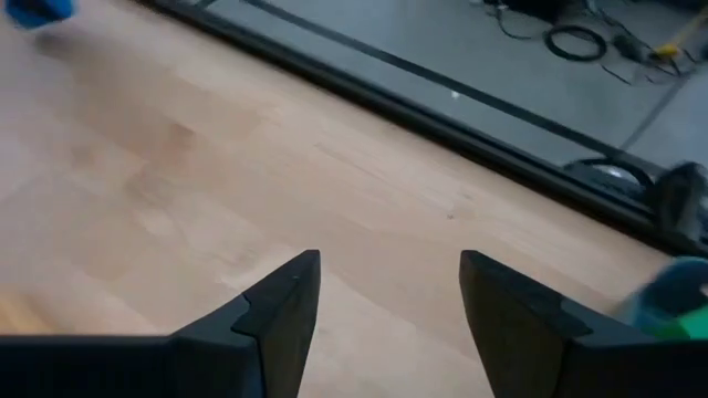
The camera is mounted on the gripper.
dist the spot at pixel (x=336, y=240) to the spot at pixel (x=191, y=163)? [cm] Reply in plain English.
Straight-line distance, the spot at pixel (x=336, y=240) to the spot at pixel (x=191, y=163): 14.7 centimetres.
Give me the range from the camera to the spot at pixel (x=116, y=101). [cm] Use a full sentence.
Relative to the camera, the spot at pixel (x=116, y=101) sits at a depth of 34.7 centimetres.
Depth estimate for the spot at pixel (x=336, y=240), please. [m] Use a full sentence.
From the viewpoint of this photo, the spot at pixel (x=336, y=240) is 0.277 metres away.
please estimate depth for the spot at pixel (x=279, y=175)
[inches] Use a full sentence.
The depth of the spot at pixel (x=279, y=175) is 12.1 inches.
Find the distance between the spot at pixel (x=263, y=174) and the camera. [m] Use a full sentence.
In camera coordinates, the spot at pixel (x=263, y=174) has a depth of 0.307 metres.
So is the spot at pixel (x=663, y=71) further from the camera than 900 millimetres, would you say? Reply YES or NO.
YES
